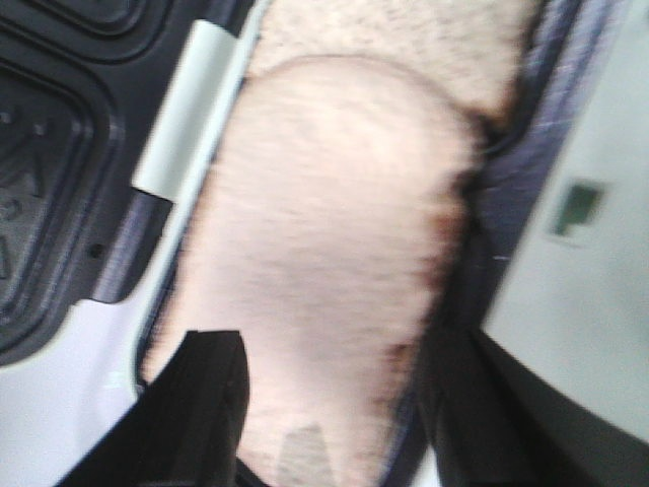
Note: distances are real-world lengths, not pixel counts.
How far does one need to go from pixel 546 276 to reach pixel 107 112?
0.572ft

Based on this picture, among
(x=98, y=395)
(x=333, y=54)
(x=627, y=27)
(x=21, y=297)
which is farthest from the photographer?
(x=98, y=395)

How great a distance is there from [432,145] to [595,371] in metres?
0.076

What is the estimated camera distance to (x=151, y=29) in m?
0.208

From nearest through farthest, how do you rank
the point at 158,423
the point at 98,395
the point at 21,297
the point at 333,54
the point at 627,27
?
the point at 158,423
the point at 627,27
the point at 333,54
the point at 21,297
the point at 98,395

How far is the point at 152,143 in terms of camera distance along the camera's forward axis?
0.724 ft

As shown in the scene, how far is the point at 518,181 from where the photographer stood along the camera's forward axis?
0.482 feet

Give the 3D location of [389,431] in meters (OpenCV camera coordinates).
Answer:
(0.021, 0.060, 0.152)

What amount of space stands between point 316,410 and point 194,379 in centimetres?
6.9

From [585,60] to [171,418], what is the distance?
14.1 centimetres

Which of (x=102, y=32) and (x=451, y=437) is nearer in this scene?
(x=451, y=437)

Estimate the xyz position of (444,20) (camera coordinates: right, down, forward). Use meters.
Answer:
(0.039, -0.066, 0.158)

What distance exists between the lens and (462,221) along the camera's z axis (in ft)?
0.504

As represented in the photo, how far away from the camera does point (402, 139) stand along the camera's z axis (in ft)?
0.511

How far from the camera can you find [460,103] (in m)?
0.155

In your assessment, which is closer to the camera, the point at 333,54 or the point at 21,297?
the point at 333,54

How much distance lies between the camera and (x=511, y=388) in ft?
0.284

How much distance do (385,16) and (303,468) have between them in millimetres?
148

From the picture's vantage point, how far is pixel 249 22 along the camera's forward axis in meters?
0.200

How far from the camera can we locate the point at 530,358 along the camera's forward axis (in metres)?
0.137

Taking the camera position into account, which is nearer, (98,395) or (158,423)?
(158,423)

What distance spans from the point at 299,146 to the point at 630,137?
0.314ft

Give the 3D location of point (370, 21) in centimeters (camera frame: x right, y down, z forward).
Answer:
(1.7, -7.2, 17.2)
